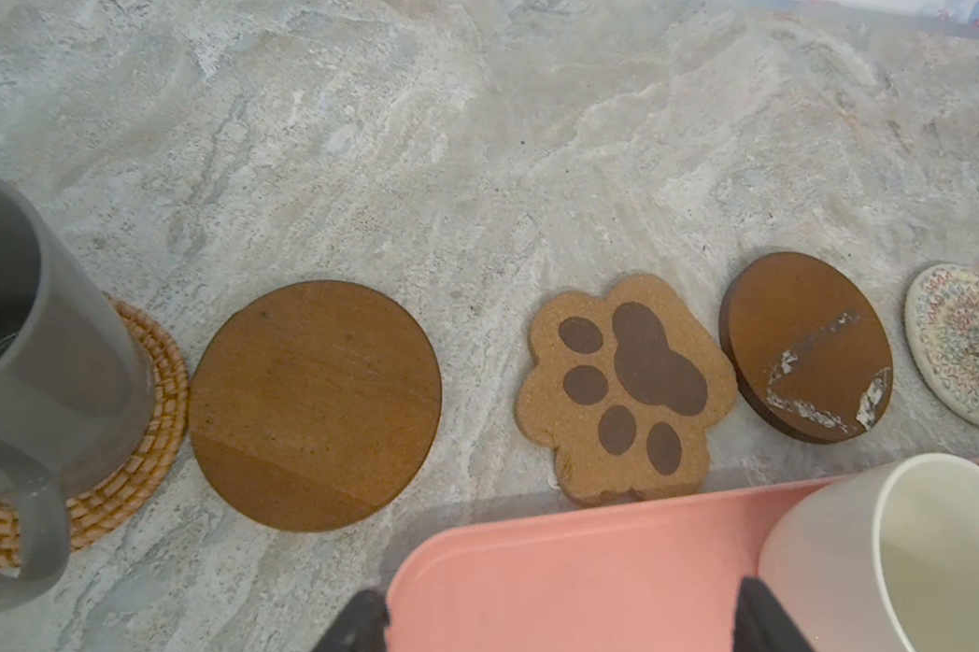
1. How far left or right should I steer the arm to line up with the paw at column 630, row 388?
(A) left: 4.0 cm (B) right: 4.0 cm
(B) right: 4.0 cm
2. In which lateral direction, left or right, does the rattan coaster at column 119, row 496 sit relative to the gripper?
(A) left (B) right
(A) left
3. Along the approach vector, what's the offset from the TCP to the rattan coaster at column 119, row 496?
(A) 12.3 cm (B) 61.5 cm (C) 21.1 cm (D) 36.0 cm
(A) 12.3 cm
4. how far do I still have to push forward to be even with the paw at column 630, row 388
(A) 19.9 cm (B) 43.0 cm
(A) 19.9 cm
